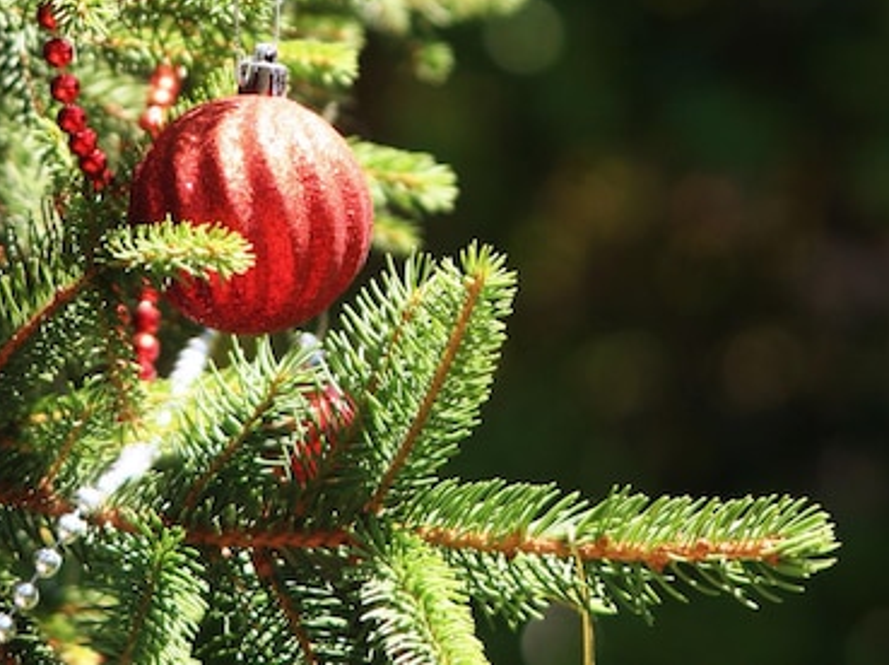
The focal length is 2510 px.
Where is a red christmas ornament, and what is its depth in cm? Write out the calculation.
Pixel: (261, 203)
Opposite edges: (244, 63), (297, 324)
Apparent size = sqrt((297 - 244)^2 + (324 - 63)^2) = 266 px
Real size ≈ 6.9 cm
Depth = focal length * real size / apparent size = 2510 * 6.9 / 266 = 65.1 cm
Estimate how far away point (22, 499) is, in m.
0.654
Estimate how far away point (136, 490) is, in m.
0.656
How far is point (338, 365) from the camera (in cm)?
65.9
